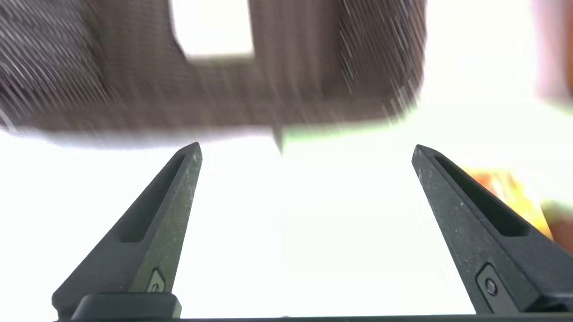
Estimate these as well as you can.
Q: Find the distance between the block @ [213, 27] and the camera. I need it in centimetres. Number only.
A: 28.1
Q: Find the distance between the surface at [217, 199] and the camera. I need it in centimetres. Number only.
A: 28.8
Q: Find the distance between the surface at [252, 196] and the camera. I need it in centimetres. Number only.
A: 29.1
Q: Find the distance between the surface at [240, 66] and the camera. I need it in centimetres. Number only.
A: 28.5
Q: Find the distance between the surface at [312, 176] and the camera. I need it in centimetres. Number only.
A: 29.5
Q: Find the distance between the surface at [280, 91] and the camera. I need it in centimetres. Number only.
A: 28.9
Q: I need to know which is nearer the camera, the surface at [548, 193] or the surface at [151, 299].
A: surface at [151, 299]
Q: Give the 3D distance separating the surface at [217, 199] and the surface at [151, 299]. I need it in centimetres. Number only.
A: 23.2
